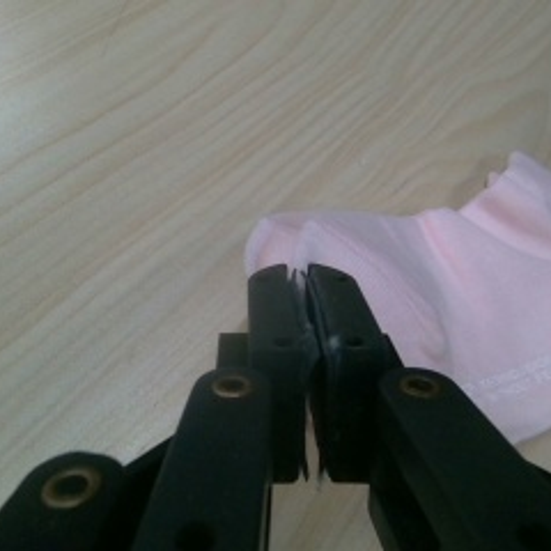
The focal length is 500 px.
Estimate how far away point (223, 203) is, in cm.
18.1
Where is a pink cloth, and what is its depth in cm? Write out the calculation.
Location: (520, 301)
Endpoints: (469, 203), (528, 437)
Span in the image = sqrt((528 - 469)^2 + (437 - 203)^2) = 241 px
Physical span: about 8.5 cm
Depth = focal length * physical span / span in the image = 500 * 8.5 / 241 = 17.6 cm
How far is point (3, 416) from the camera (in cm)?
13.7
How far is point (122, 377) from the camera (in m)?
0.147
